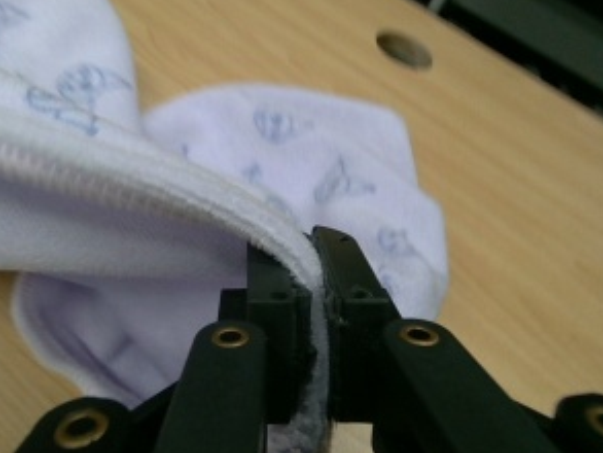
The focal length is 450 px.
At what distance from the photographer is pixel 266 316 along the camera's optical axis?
7.6 cm

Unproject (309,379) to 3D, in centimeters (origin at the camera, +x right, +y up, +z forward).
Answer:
(0.1, -2.8, 8.3)

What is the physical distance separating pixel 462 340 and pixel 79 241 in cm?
17.8

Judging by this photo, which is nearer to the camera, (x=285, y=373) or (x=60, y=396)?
(x=285, y=373)

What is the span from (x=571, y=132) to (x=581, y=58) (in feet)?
4.413

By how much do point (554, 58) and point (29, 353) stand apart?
1.724 metres

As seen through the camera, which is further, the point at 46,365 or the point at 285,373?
the point at 46,365

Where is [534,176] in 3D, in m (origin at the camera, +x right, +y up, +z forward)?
(0.158, 0.034, 0.320)

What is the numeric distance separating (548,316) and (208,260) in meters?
0.202

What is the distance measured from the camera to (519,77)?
0.401m

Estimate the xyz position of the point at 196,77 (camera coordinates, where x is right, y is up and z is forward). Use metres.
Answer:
(-0.063, 0.090, 0.265)

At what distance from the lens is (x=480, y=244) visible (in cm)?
26.2

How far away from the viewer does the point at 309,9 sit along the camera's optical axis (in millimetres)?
356

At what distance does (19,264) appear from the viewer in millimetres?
112

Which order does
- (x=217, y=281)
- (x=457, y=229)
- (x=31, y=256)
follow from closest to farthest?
(x=31, y=256)
(x=217, y=281)
(x=457, y=229)

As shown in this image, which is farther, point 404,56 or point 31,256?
point 404,56

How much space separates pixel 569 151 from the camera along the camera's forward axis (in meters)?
0.355

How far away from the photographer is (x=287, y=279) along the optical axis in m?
0.086

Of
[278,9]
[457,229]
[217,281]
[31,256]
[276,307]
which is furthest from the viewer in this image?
[278,9]

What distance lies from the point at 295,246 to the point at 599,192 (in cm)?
32.2

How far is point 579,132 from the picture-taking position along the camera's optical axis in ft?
1.239

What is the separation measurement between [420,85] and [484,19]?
4.720ft

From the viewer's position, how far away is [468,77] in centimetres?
37.3
